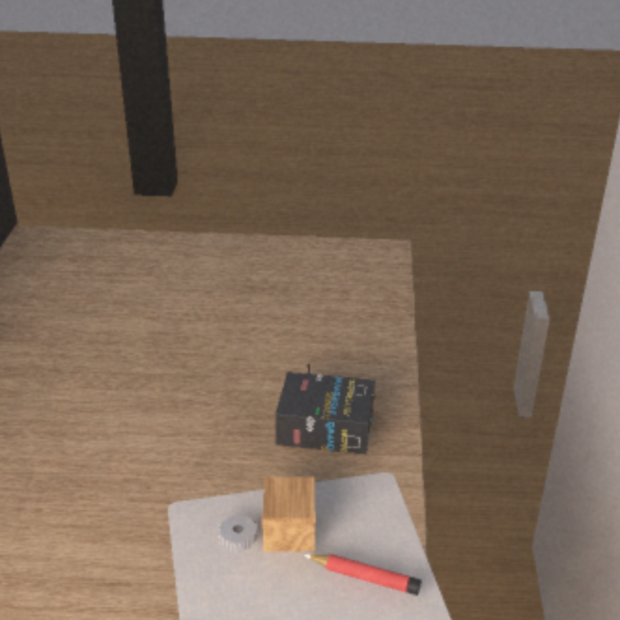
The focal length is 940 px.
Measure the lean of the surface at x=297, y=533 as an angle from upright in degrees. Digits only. 0
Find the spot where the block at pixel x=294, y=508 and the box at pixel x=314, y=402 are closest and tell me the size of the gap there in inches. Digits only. 4.4
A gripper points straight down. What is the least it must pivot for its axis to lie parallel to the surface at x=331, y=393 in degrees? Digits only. 90
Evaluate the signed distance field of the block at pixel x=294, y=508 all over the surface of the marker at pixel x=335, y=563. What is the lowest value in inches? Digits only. 0.5
